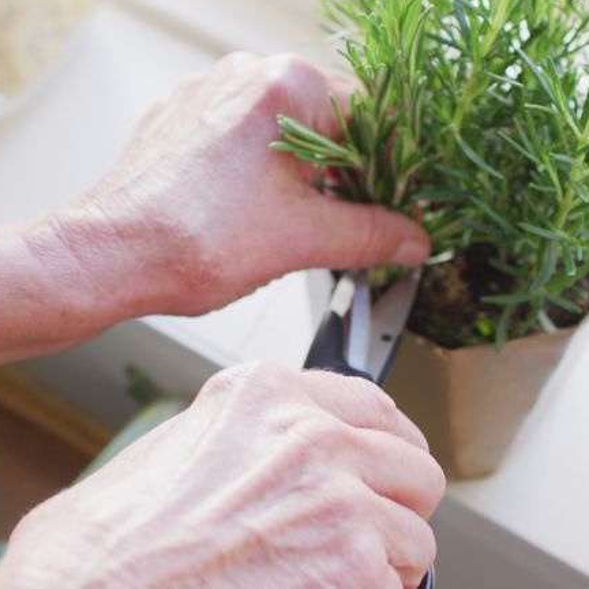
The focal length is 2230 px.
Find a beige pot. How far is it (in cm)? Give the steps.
Location: (472, 396)
Endpoints: (412, 419), (576, 333)
Apparent size = √((576 - 412)² + (419 - 333)²) = 185 px
Physical size ≈ 7.5 cm
Depth = focal length × physical size / apparent size = 2230 × 7.5 / 185 = 90.4 cm
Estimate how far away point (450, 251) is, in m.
0.902
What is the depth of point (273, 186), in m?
0.899
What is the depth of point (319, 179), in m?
0.923
